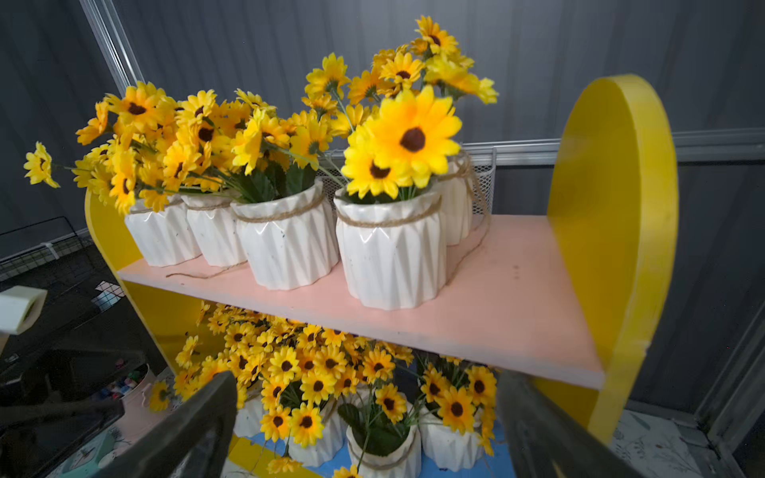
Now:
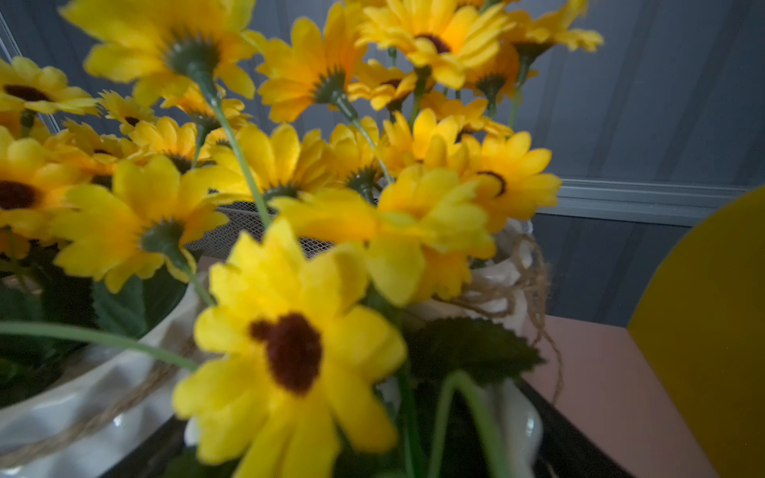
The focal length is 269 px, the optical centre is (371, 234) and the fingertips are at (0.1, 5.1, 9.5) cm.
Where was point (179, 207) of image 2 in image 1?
[319, 137]
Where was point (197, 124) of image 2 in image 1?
[317, 112]
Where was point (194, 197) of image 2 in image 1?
[323, 133]
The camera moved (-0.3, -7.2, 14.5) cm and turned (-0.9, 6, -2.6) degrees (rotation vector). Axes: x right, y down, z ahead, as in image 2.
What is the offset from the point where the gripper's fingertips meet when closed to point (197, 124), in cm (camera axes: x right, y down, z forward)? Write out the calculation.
Same point in image 1: (317, 112)
Lens distortion: small
Corrected for the turn = (317, 112) rotated by (0.9, -6, 2.6) degrees = (292, 101)
Disparity in x = 292 − 197 = 95 px
Pixels from centre = 292 − 371 = -79 px
Depth = (focal length × move right − pixels from centre × move ahead) ÷ disparity = (269 × (-0.3) − (-79) × 14.5) ÷ 95 = (-80.7 − (-1145.5)) ÷ 95 = 1064.8 ÷ 95 = 11.2 cm
Right of the camera ≈ -7.2 cm
Down from the camera ≈ -4.3 cm
From the fingertips = (right, down, depth) − fingertips = (-7.2, -4.3, 11.2) − (0.1, 5.1, 9.5) = (-7.3, -9.4, 1.7) cm
Between the fingers? no
